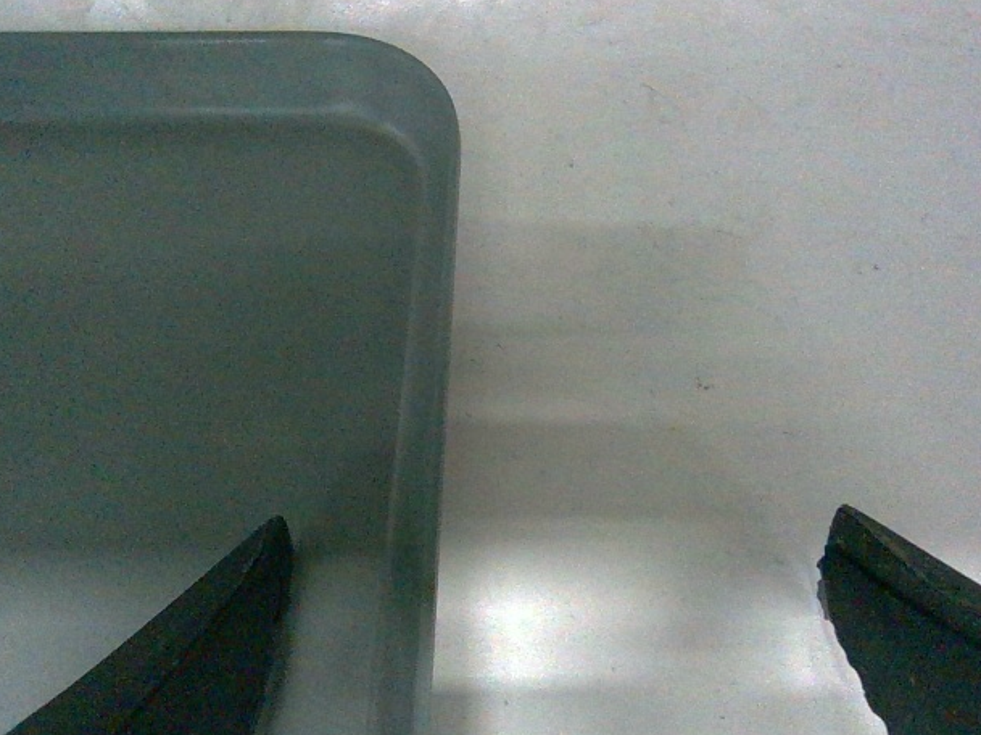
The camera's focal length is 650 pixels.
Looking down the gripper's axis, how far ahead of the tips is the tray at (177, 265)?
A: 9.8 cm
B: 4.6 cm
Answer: B
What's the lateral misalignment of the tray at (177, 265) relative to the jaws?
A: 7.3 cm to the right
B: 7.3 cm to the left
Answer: B
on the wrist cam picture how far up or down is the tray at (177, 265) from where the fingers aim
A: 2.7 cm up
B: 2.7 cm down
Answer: A
